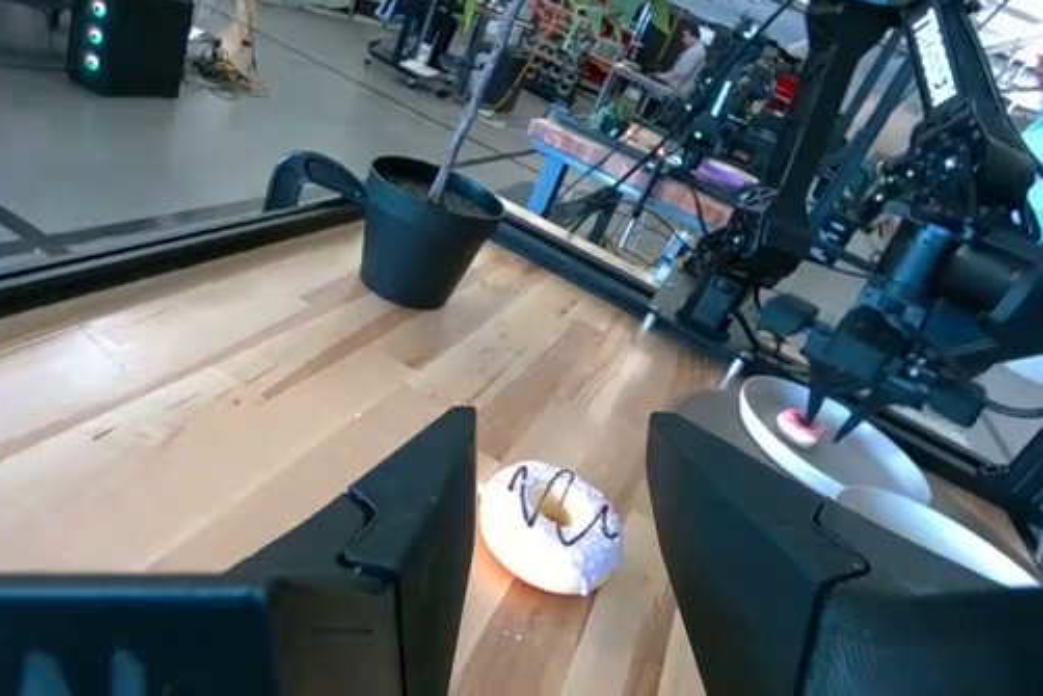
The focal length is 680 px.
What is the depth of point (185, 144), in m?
3.176
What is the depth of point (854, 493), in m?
0.549
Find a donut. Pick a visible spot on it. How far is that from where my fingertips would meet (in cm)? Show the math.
Where the fingertips would meet: pixel (578, 446), depth: about 11.0 cm
Donut: pixel (549, 528), depth: about 37.2 cm
Forward = object depth - fingertip depth = 37.2 - 11.0 = 26.2 cm
Right of the fingertips: about 0.8 cm
Down from the fingertips: about 9.1 cm
Distance = sqrt(forward^2 + right^2 + down^2) = sqrt(26.2^2 + 0.8^2 + 9.1^2) = 27.7 cm
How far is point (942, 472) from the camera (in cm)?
76.1
